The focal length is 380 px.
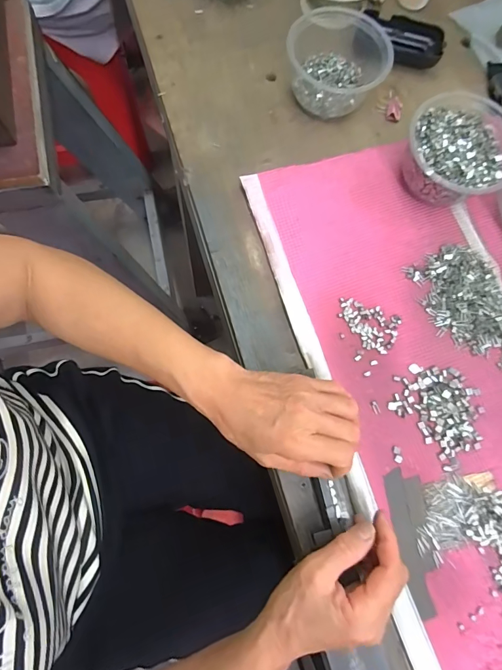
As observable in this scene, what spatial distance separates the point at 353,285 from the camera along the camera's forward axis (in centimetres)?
40.3

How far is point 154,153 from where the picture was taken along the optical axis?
1.241 metres

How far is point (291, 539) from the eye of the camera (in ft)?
1.211

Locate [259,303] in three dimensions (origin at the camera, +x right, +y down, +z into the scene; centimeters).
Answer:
(0.8, -3.5, 40.5)

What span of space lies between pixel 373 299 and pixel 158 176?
3.257 feet

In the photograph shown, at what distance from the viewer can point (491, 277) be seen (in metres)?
0.409

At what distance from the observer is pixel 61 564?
333mm

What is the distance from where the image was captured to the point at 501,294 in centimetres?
40.9

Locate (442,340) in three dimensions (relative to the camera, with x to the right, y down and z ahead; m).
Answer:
(0.198, 0.004, 0.401)

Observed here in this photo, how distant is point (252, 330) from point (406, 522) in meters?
0.233

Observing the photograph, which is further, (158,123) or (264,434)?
(158,123)

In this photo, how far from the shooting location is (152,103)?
1010 mm

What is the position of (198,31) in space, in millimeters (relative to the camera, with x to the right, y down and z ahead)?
(-67, -386, 471)

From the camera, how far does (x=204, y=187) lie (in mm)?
427

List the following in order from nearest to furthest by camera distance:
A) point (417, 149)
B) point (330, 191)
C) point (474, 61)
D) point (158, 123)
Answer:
1. point (417, 149)
2. point (330, 191)
3. point (474, 61)
4. point (158, 123)

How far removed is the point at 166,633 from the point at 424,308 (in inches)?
19.71

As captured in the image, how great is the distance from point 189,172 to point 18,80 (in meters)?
0.275

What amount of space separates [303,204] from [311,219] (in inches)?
0.78

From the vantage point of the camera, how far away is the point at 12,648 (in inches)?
9.32

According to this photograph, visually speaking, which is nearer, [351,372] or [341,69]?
[351,372]

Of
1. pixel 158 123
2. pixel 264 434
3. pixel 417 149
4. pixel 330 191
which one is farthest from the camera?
pixel 158 123

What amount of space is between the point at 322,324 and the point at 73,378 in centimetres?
33.1

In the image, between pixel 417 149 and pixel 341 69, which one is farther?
pixel 341 69
